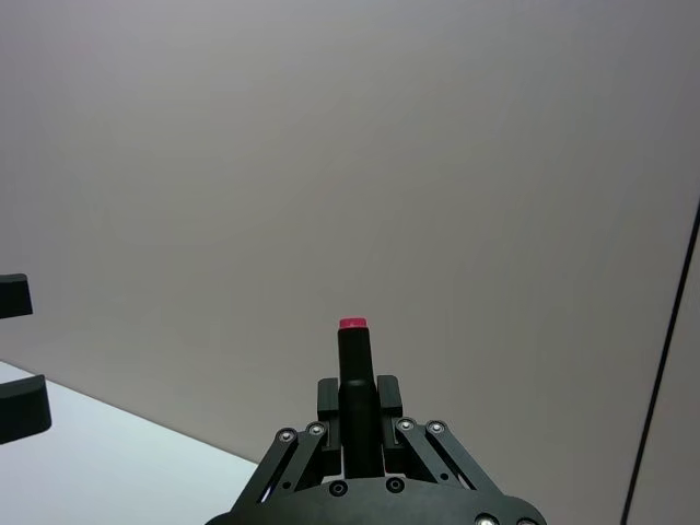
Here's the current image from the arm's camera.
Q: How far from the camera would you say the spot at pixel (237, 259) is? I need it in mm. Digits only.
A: 495
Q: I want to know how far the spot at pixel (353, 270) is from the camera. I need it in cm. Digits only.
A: 44.0
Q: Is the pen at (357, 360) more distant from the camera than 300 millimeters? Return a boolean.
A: false
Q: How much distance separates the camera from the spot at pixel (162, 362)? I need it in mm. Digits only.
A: 564
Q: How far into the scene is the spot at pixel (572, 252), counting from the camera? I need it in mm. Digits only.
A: 357
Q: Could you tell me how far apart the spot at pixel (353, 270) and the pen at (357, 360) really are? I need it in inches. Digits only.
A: 11.2
